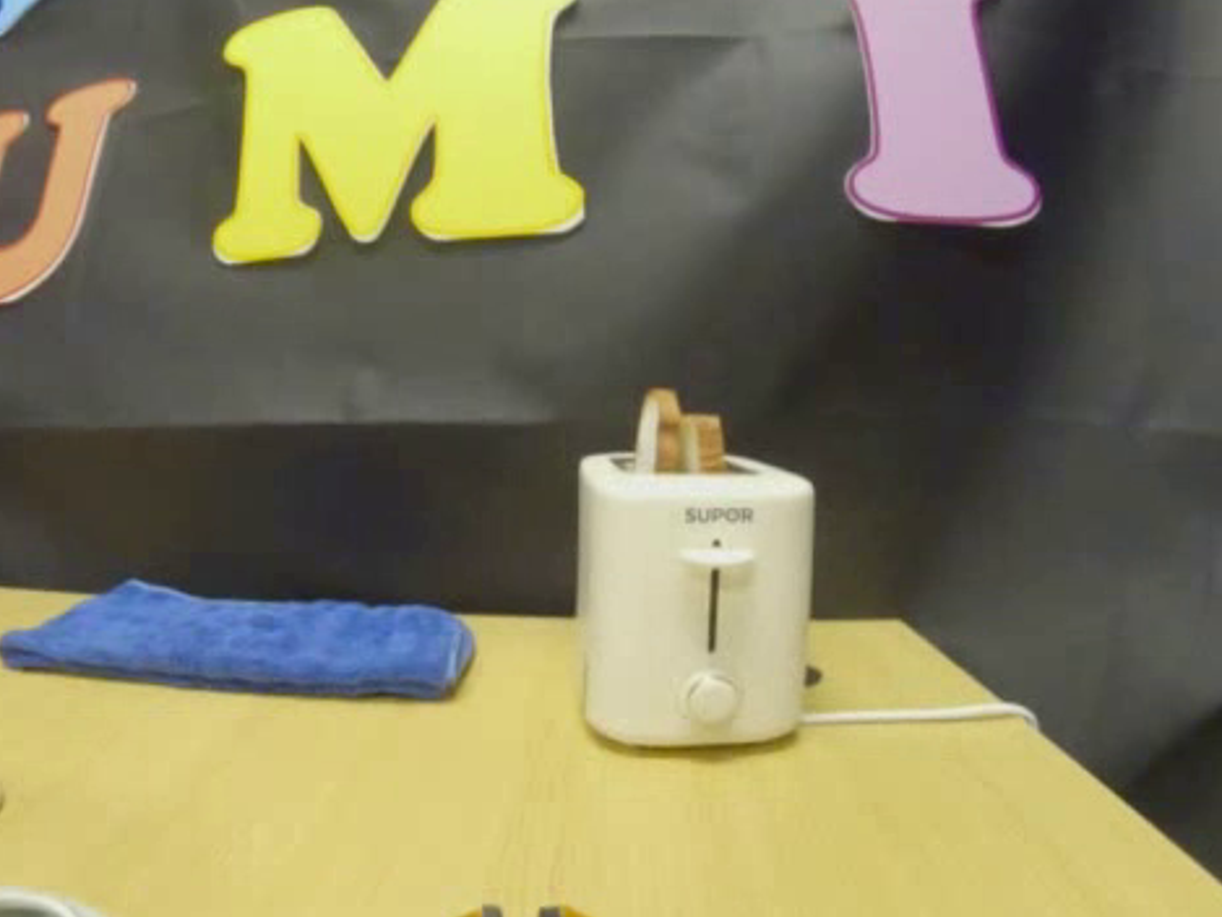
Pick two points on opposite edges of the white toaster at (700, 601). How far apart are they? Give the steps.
Actual span ≈ 12.7 cm
Edge pixels: (576, 598), (808, 604)
Span in pixels = √((808 − 576)² + (604 − 598)²) = 232 px
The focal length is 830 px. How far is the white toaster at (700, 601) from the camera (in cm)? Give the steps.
Depth = focal length × actual span ÷ span in pixels = 830 × 12.7 ÷ 232 = 45.4 cm
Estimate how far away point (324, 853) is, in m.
0.339
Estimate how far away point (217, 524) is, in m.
0.734
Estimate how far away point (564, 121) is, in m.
0.601
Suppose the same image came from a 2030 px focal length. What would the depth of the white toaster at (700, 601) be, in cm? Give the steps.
Depth = focal length × actual span ÷ span in pixels = 2030 × 12.7 ÷ 232 = 111.1 cm
